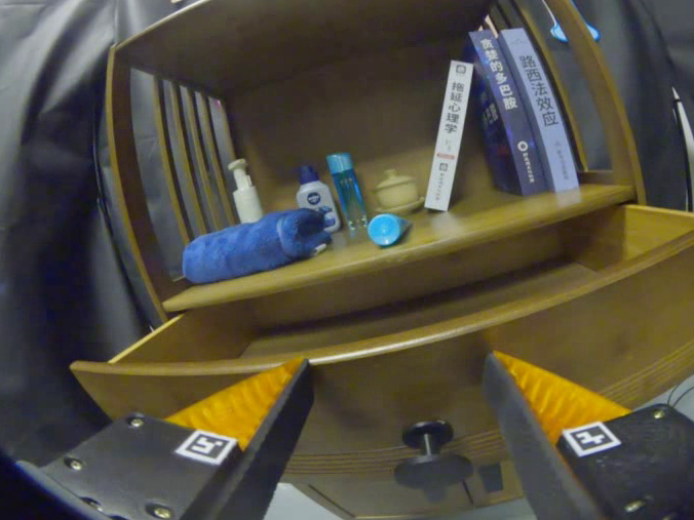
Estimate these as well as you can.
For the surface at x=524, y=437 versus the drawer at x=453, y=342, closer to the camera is the surface at x=524, y=437.
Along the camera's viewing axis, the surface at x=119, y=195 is 315 mm out.
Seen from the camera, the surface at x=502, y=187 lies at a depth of 477 mm.
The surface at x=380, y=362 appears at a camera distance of 145 mm.
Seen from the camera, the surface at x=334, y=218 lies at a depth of 573 mm.
